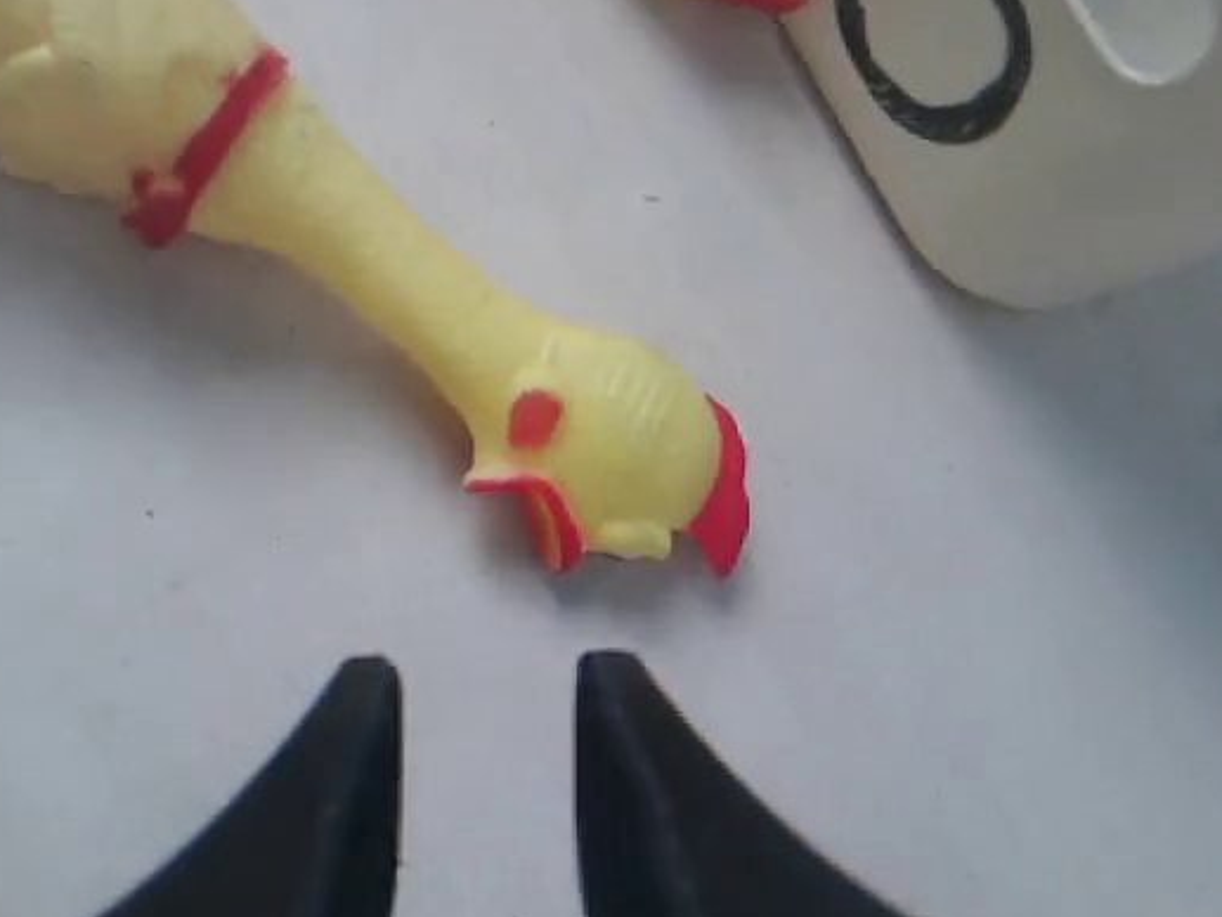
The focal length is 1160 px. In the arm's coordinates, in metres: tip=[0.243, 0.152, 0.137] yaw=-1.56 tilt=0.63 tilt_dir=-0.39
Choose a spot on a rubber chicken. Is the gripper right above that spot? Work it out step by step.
Rubber chicken: at (72, 38)
Going straight down, the gripper lands at: (285, 709)
Gap right in the image ≈ -0.054 m
Gap up in the image ≈ 0.122 m
Image right, in the arm's axes = (cos(yaw), sin(yaw)) = (cos(-1.56), sin(-1.56)) = (0.011, -1.000)
Image up, in the arm's axes = (-sin(yaw), cos(yaw)) = (1.000, 0.011)
Move = gap right × image right + gap up × image up = -0.054 × (0.011, -1.000) + 0.122 × (1.000, 0.011) = (0.121, 0.055) m
Goal = tip + move = (0.243, 0.152) + (0.121, 0.055) = (0.364, 0.207) m
Length of the move = √(0.121² + 0.055²) = 0.133 m
Lined up (within 0.02 m)? 0.133 ≥ 0.02, so no
